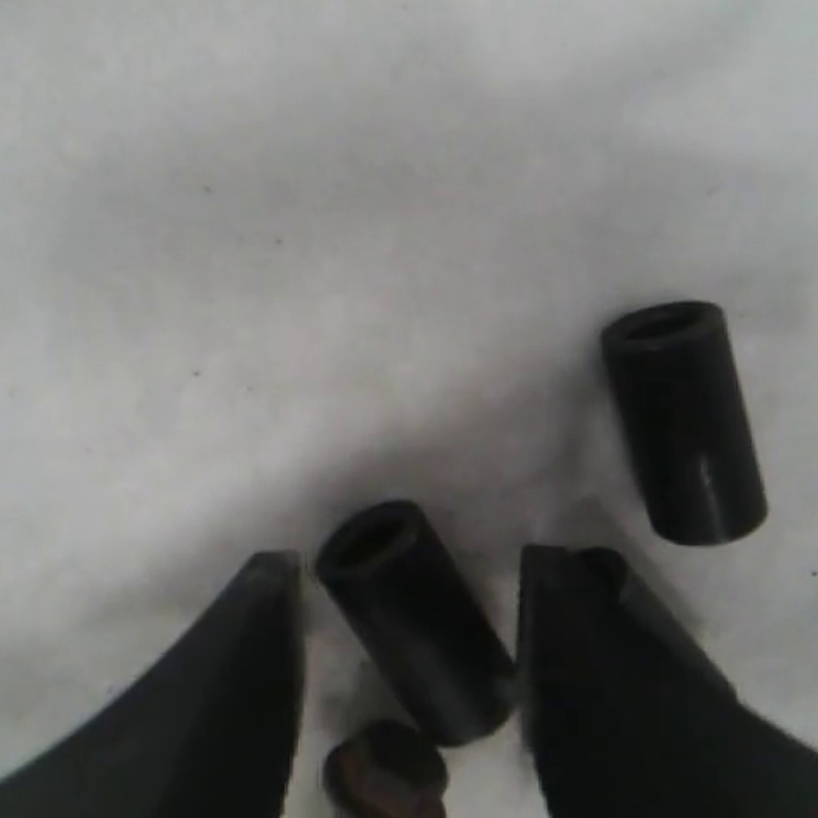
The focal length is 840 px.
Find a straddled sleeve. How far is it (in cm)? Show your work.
Position in the image: (414, 621)
Edge pixels: (352, 516), (491, 732)
Size in pixels = √((491 − 352)² + (732 − 516)²) = 257 px
Physical size ≈ 3.8 cm
Depth = focal length × physical size ÷ size in pixels = 840 × 3.8 ÷ 257 = 12.4 cm
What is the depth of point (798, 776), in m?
0.064
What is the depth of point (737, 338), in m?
0.143
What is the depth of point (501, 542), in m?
0.140
